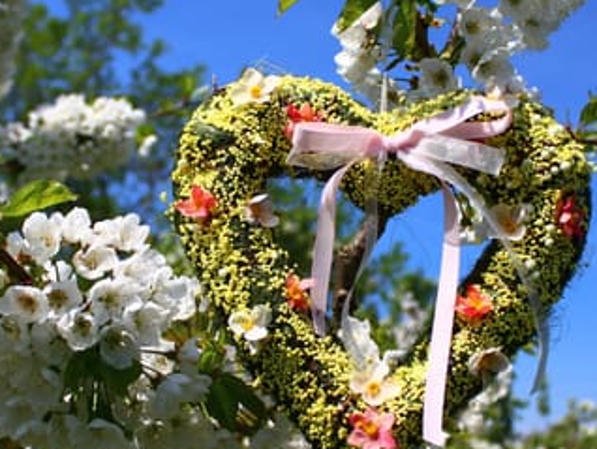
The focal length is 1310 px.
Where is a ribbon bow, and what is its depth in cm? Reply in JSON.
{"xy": [417, 156], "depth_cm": 76.3}
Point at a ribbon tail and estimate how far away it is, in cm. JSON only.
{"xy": [442, 325], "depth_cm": 74.1}
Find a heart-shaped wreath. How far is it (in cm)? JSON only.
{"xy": [382, 183], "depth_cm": 79.4}
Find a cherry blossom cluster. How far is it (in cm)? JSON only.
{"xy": [117, 374], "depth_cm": 70.3}
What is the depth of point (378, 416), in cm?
73.1
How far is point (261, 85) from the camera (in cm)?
80.7
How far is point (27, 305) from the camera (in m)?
0.705
